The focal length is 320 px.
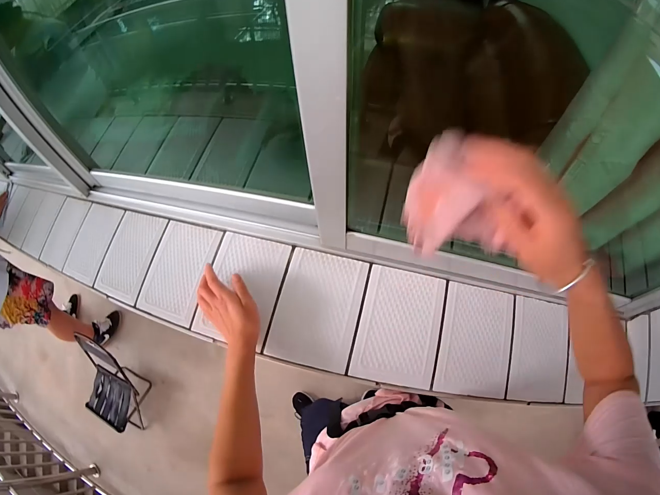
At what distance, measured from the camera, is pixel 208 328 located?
52.1cm

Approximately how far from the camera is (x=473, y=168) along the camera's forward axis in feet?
0.677

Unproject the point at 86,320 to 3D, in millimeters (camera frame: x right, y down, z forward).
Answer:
(-1440, 409, 1427)

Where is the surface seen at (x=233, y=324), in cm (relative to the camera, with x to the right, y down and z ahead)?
(-14.4, 11.3, 44.8)

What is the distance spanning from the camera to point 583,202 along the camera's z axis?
433mm

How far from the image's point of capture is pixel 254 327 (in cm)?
44.9

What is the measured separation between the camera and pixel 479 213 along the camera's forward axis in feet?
0.773

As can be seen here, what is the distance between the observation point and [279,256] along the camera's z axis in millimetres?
572

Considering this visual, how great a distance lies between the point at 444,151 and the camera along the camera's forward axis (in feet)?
0.716

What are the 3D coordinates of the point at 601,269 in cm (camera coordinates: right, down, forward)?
(60.8, 4.4, 52.1)

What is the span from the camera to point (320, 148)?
319 mm

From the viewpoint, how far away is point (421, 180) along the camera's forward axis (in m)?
0.234

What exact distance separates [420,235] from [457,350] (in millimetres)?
333

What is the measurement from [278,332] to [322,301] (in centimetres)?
9.2
